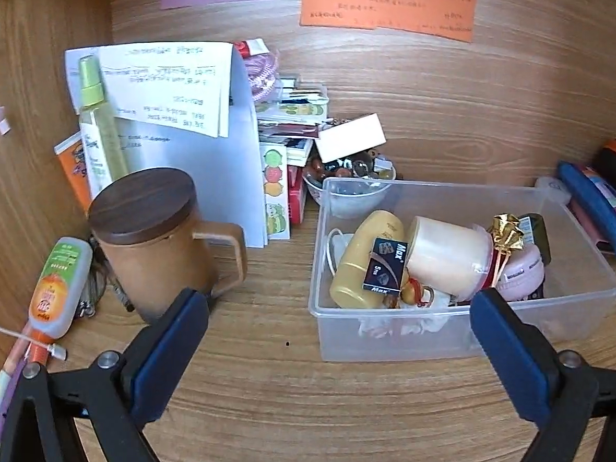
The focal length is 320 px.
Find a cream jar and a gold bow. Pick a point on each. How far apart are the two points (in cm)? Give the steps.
Cream jar: pixel (447, 257), depth ≈ 23.7 cm
Gold bow: pixel (506, 231), depth ≈ 24.0 cm
Difference in the image plane ≈ 5.8 cm
Depth difference = 24.0 − 23.7 = 0.3 cm
Distance = √(difference in the image plane² + depth difference²) = √(5.8² + 0.3²) = 5.8 cm
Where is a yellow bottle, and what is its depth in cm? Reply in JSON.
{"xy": [358, 268], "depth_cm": 23.6}
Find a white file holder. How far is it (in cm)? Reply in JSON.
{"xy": [215, 155], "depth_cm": 28.2}
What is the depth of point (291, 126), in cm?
28.6
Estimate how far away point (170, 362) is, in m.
0.073
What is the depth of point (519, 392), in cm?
6.4
